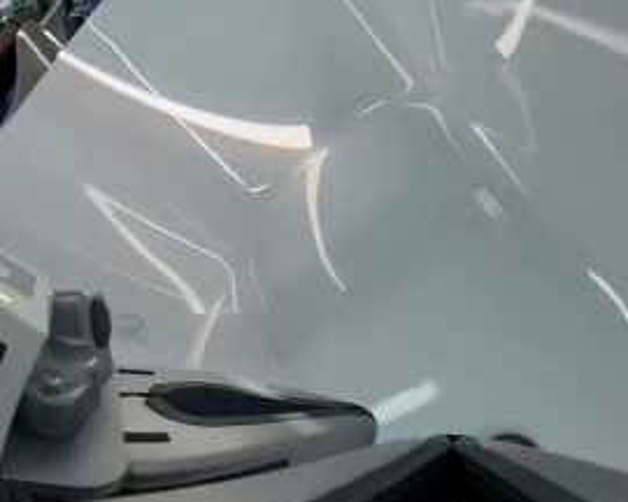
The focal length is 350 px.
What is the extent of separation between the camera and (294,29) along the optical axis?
656mm

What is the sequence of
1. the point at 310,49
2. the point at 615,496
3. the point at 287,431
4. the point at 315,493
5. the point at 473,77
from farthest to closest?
1. the point at 310,49
2. the point at 473,77
3. the point at 287,431
4. the point at 315,493
5. the point at 615,496

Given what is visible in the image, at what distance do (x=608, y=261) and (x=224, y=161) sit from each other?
71.1cm

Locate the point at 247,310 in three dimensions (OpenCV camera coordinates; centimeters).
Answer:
(-10.4, 9.0, 56.3)

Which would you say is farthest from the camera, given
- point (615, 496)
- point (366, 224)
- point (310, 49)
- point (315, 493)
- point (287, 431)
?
point (310, 49)

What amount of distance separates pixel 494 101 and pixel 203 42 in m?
0.64

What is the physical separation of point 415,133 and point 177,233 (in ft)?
1.56

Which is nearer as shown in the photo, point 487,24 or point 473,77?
point 487,24

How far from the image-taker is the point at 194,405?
0.12 m

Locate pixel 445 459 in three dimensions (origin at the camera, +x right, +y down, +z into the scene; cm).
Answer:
(3.3, 5.9, 8.4)

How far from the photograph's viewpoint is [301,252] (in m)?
0.56

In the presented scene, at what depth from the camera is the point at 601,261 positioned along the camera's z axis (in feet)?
0.67

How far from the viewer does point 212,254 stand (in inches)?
26.53

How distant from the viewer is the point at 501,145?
1.101 ft

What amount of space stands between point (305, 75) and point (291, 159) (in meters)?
0.17

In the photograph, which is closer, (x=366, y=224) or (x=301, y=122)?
(x=366, y=224)

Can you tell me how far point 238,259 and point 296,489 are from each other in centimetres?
59.2

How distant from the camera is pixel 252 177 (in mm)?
747

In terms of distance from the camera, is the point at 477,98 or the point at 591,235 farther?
the point at 477,98

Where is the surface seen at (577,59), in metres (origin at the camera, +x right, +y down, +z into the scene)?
(0.166, -0.138, 0.176)

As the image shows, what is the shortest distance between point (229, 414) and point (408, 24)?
0.52 m

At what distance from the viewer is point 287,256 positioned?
58.1 centimetres

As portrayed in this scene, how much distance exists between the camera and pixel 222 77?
0.73m
